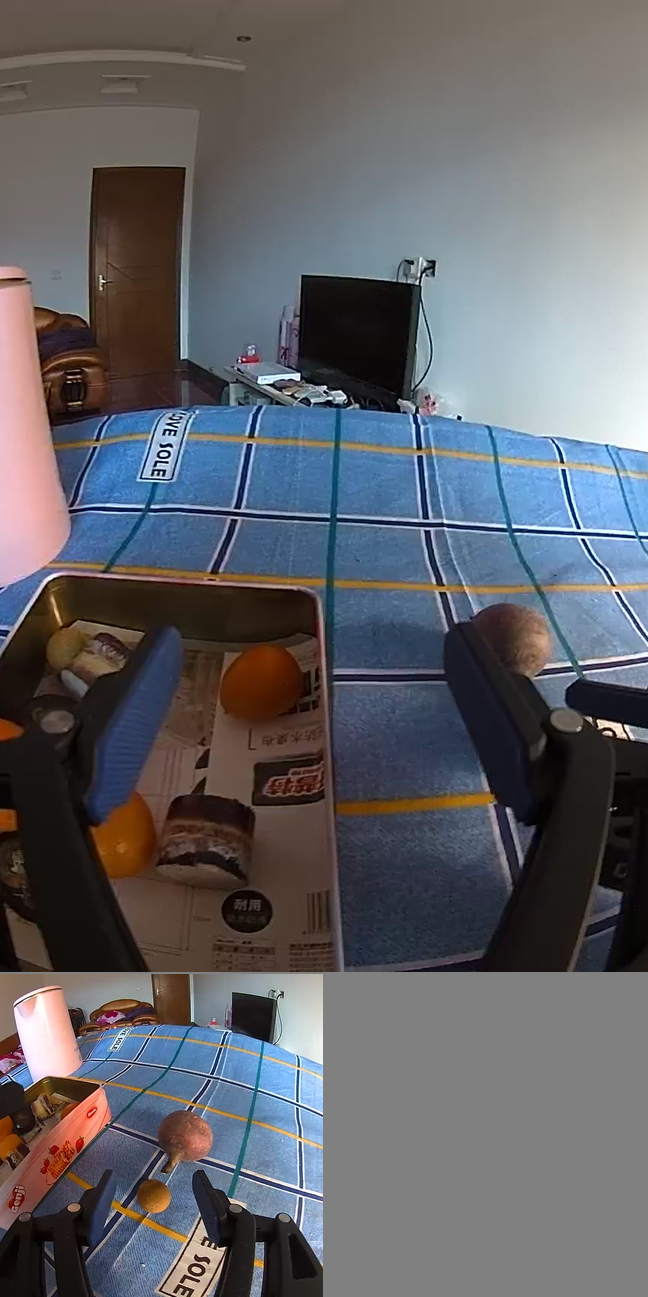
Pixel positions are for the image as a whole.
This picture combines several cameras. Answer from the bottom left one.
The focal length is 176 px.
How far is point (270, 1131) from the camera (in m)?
0.182
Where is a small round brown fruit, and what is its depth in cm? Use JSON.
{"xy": [153, 1196], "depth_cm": 12.3}
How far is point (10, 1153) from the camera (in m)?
0.144
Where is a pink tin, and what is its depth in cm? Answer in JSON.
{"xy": [48, 1157], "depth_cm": 14.6}
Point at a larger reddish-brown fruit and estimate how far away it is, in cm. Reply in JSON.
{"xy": [185, 1139], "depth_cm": 14.2}
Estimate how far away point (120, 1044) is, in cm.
37.1
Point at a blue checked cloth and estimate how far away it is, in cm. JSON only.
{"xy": [280, 1091], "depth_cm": 22.6}
